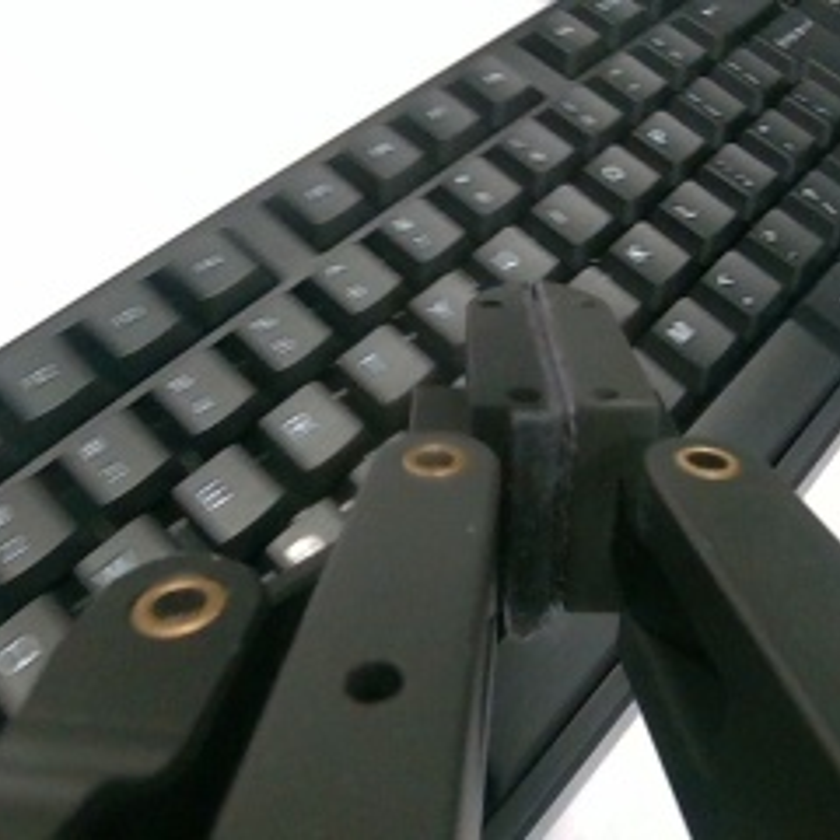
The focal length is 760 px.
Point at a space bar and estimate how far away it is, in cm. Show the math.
Pixel: (771, 397)
Edges: (740, 375), (800, 428)
Size in the image = √((800 - 740)² + (428 - 375)²) = 80 px
Real size ≈ 1.6 cm
Depth = focal length × real size / size in the image = 760 × 1.6 / 80 = 15.2 cm
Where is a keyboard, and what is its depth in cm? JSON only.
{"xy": [747, 166], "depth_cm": 18.1}
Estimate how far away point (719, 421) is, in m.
0.150
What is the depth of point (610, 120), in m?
0.183
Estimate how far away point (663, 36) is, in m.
0.200
